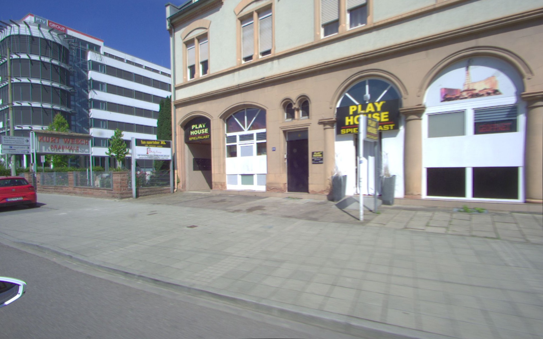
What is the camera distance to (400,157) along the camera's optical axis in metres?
8.94

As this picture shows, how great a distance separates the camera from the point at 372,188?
29.2ft

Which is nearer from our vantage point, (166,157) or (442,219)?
(442,219)

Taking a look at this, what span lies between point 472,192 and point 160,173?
14.9 metres

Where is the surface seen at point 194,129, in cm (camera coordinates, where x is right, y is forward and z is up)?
(-417, 1509, 238)

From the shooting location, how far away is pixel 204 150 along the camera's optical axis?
1434 cm

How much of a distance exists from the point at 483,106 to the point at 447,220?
350 cm

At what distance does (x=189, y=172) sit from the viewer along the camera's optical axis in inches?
656

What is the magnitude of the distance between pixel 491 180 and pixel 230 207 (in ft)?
25.5

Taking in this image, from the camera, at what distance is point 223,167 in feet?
45.8

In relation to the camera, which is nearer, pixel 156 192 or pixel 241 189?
pixel 241 189

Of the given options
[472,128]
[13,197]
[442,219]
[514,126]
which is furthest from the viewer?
[13,197]

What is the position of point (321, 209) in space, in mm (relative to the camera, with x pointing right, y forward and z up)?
(1561, 8720, -1039)

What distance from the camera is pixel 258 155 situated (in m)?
12.2

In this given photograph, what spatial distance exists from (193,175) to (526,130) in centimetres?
1496

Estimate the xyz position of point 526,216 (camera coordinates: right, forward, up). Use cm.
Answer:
(620, 676, -98)

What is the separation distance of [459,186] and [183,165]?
44.3 feet

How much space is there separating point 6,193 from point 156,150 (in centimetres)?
628

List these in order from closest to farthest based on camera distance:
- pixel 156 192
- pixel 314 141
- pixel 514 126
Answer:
pixel 514 126
pixel 314 141
pixel 156 192

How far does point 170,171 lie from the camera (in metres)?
16.0

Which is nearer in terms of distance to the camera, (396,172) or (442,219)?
(442,219)

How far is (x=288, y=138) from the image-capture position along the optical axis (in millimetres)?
11705

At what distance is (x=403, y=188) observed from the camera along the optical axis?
355 inches
